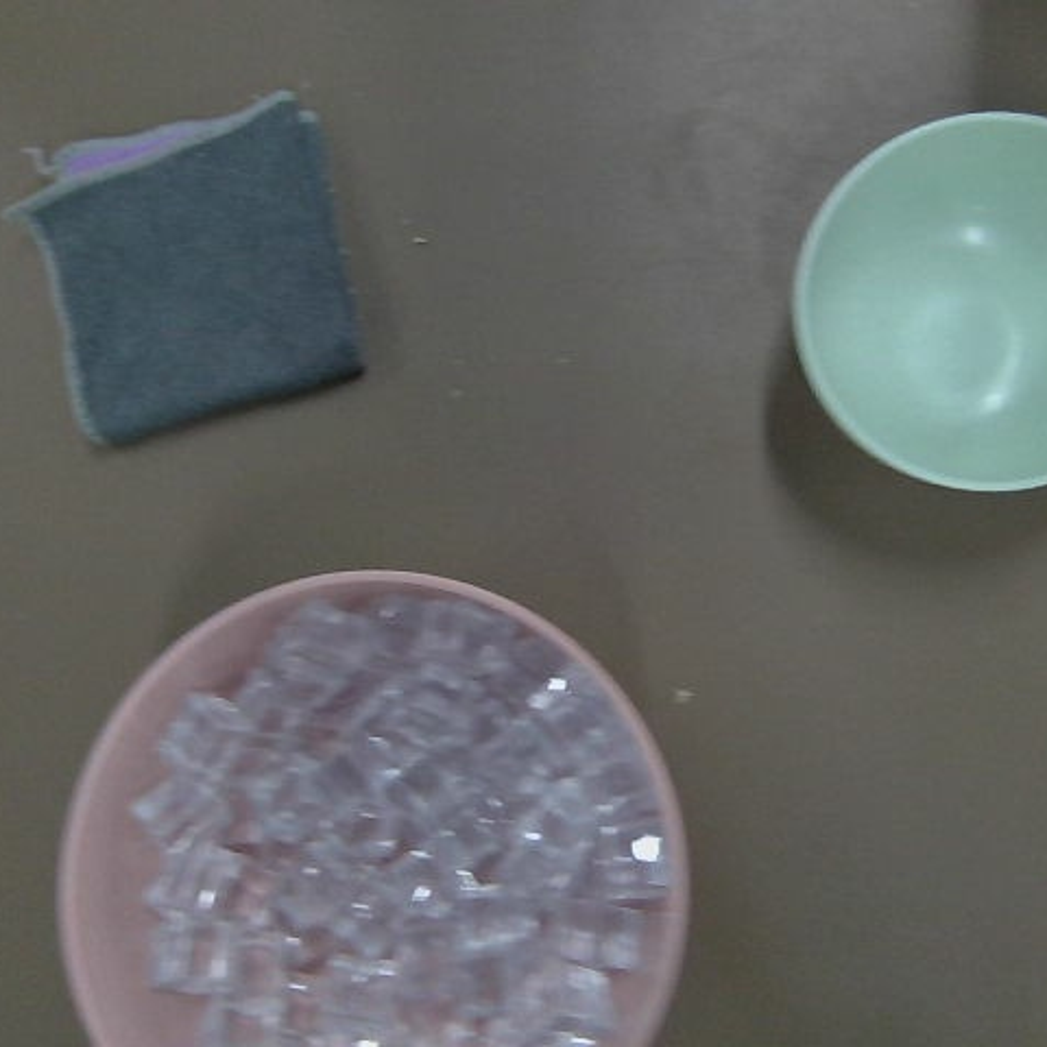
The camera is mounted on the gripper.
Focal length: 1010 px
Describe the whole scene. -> A pink bowl full of clear, ice-like cubes sits on a plain brownish surface, partly cut off at the bottom of the view. Above it on the left is a folded dark gray cloth with a bit of purple showing, and on the right is an empty pale green bowl that runs off the edge. A few tiny crumbs are scattered on the surface.
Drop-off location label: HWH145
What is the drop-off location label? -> The drop-off location label is HWH145.
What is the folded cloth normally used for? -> It is normally used for wiping or cleaning surfaces.
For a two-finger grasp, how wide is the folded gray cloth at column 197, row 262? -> Just about 12.8 cm.
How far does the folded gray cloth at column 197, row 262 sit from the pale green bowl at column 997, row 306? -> Close to 33.1 cm.
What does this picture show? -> It shows a folded gray cloth, an empty pale green bowl and a pink bowl of clear cubes on a brownish surface, seen from above.
